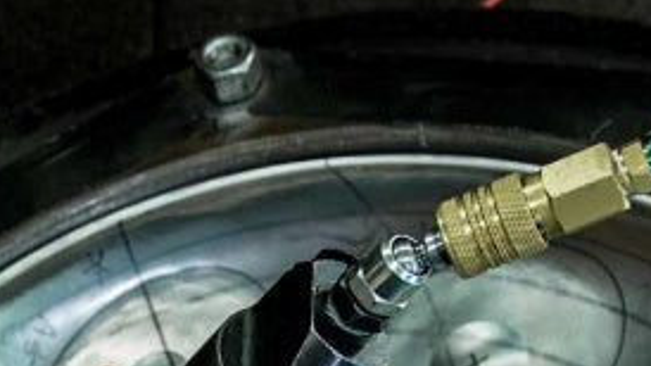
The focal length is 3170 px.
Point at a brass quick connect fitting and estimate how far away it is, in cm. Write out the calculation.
Location: (540, 205)
Edges: (445, 243), (647, 162)
Span in pixels = sqrt((647 - 445)^2 + (243 - 162)^2) = 218 px
True span: about 6.3 cm
Depth = focal length * true span / span in pixels = 3170 * 6.3 / 218 = 91.6 cm
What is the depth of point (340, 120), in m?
1.117
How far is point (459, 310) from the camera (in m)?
1.159
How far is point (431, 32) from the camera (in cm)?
114.2
